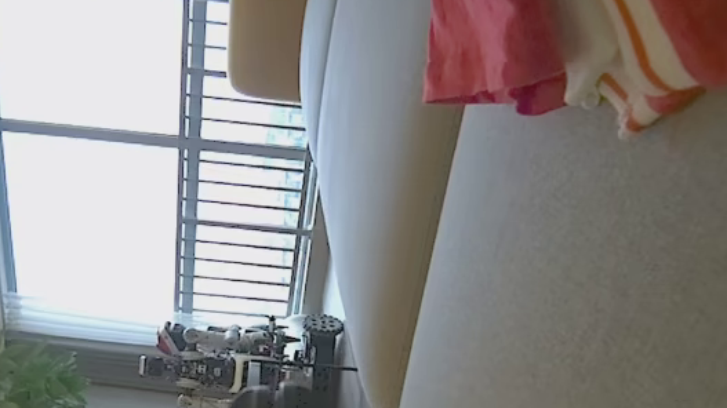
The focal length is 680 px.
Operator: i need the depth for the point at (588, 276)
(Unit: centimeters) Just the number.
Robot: 23
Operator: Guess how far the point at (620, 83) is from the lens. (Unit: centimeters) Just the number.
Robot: 20
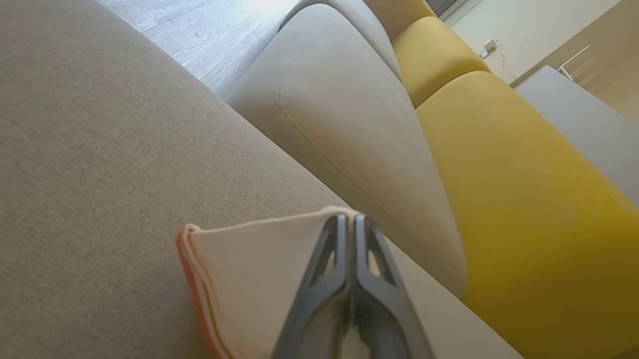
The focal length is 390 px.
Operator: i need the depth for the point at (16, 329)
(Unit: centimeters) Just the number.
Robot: 16
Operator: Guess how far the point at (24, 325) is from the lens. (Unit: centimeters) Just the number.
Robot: 16
